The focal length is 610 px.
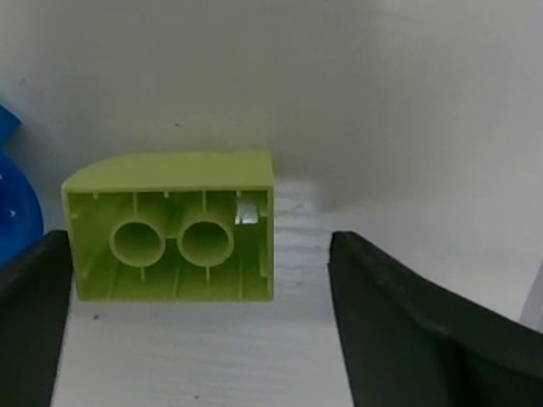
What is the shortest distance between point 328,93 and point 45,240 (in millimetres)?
74

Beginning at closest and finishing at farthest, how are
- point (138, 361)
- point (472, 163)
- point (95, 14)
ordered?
point (95, 14) < point (472, 163) < point (138, 361)

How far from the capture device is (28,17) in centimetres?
13.3

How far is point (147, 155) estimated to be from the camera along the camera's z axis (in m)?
0.150

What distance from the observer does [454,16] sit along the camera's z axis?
13.9 centimetres

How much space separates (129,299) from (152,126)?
0.042m

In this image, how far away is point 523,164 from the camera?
15.8cm

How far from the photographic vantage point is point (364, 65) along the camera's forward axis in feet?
0.470

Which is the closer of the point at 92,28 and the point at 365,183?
the point at 92,28

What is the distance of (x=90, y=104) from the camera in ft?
0.473

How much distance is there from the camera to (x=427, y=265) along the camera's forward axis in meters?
0.171

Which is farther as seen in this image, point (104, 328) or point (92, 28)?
point (104, 328)

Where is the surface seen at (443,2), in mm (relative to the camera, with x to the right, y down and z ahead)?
(38, -45, 137)

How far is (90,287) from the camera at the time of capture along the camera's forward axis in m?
0.144

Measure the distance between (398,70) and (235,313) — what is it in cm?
8.0

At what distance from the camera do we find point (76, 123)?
14.6cm

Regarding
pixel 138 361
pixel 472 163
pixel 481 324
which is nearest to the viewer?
pixel 481 324

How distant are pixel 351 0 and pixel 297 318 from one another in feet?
0.291

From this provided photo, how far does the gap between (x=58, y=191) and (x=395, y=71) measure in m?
0.090

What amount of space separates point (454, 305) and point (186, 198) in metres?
0.064

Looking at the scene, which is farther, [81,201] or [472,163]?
[472,163]

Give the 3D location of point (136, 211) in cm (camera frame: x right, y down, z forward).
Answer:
(-3.1, 0.2, 13.6)

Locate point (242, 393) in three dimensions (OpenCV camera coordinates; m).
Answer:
(-0.009, 0.058, 0.190)
